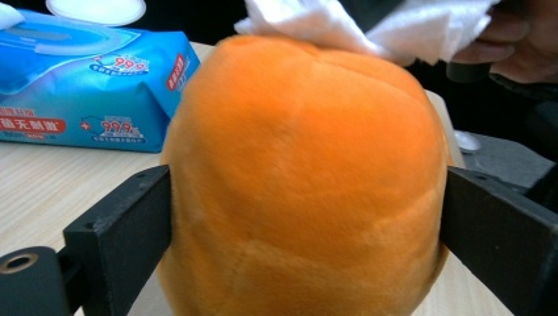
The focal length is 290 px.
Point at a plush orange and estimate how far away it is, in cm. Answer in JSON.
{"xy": [304, 152], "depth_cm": 6.4}
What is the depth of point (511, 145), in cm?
158.7
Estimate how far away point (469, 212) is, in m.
0.08
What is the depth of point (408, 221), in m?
0.07
